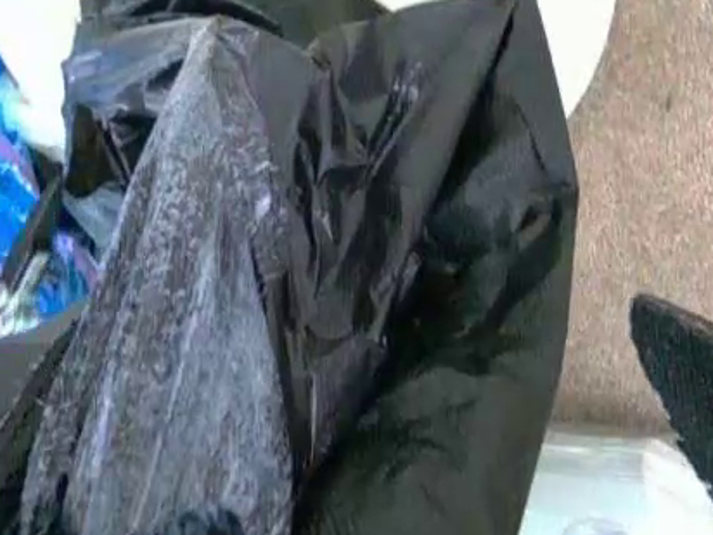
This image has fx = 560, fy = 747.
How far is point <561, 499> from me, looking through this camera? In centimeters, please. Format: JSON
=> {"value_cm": 33.0}
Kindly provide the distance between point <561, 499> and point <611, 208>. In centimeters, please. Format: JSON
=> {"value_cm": 17.8}
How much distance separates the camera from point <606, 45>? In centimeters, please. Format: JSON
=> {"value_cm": 41.7}
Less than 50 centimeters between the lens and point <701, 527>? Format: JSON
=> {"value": true}
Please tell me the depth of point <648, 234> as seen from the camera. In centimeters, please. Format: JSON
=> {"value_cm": 41.6}
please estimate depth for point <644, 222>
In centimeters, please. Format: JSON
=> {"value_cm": 41.7}
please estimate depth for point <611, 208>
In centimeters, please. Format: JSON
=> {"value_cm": 42.7}
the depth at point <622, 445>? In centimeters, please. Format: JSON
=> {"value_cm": 36.2}
